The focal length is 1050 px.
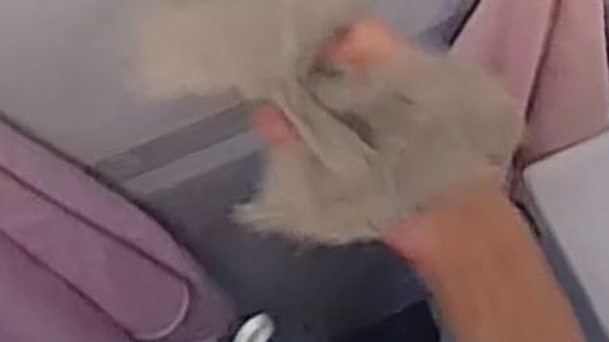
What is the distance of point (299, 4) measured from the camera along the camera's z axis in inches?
18.16

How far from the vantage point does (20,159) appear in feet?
1.795

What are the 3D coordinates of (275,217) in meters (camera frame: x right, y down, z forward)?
(-0.012, 0.021, 0.476)

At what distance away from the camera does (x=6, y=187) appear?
54.3 cm

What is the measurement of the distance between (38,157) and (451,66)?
25.0cm

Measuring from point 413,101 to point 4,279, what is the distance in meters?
0.292

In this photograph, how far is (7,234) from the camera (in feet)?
1.847

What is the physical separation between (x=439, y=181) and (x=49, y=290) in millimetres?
286

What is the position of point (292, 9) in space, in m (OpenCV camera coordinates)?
(-0.005, -0.071, 0.460)

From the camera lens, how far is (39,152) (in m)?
0.569

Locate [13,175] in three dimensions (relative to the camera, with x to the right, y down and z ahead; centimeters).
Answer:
(-14.5, 0.2, 54.5)

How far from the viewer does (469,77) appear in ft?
1.371

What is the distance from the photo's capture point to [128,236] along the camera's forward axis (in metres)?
0.669

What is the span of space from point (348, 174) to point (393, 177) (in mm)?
25

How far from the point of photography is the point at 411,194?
441 millimetres

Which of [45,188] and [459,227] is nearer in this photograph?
[459,227]

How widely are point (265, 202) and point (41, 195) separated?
158 millimetres

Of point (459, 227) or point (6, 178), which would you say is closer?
point (459, 227)

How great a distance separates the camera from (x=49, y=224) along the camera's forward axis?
589mm

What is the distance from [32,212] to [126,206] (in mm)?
98
